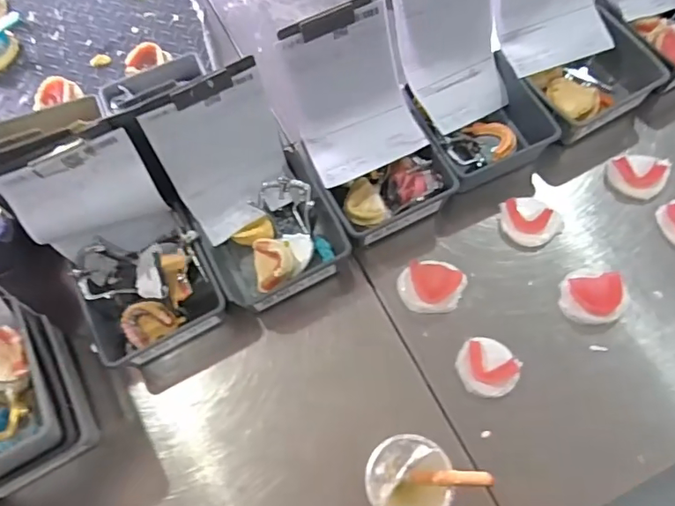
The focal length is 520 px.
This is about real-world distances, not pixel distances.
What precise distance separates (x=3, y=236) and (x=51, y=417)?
291mm

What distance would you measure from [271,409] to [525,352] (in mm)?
319

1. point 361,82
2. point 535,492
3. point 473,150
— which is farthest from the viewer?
point 473,150

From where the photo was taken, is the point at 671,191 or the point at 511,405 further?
the point at 671,191

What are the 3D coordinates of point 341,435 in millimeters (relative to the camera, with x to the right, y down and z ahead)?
(5, 214, 614)

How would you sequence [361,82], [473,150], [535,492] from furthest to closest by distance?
[473,150], [361,82], [535,492]

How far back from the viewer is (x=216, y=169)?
0.670 meters

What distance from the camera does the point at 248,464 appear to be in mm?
620

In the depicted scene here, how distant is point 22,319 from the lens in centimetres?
55.8

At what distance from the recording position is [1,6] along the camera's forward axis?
36.19 inches

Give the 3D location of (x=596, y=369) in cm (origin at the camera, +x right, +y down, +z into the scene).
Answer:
(31.1, 14.1, 62.9)

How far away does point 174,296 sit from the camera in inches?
25.00

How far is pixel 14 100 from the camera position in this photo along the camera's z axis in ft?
2.804

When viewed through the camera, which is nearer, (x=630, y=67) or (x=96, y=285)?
(x=96, y=285)

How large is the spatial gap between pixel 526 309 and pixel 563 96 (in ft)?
1.035

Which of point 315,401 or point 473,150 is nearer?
point 315,401

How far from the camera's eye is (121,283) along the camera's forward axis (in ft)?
2.255

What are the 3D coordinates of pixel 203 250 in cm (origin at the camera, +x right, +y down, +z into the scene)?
(-16.8, -0.3, 65.3)

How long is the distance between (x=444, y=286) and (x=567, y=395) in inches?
7.55

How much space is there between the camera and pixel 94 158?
22.83 inches

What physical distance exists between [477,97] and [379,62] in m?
0.162

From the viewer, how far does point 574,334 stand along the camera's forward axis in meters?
0.644

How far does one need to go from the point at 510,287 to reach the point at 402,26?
0.361 meters
